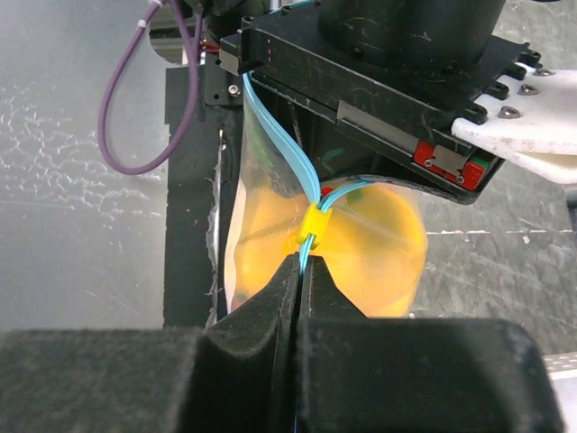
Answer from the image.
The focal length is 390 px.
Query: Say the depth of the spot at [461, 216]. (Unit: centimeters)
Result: 39.2 centimeters
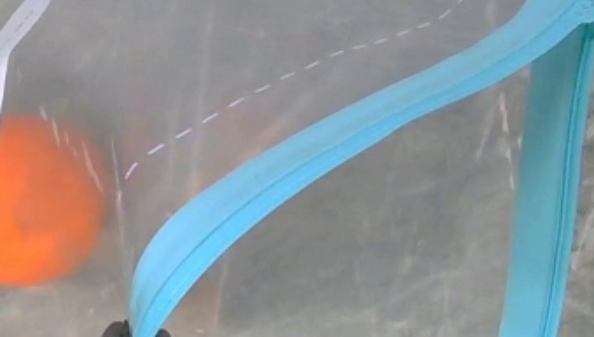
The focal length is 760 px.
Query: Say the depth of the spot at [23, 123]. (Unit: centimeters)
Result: 31.5 centimeters
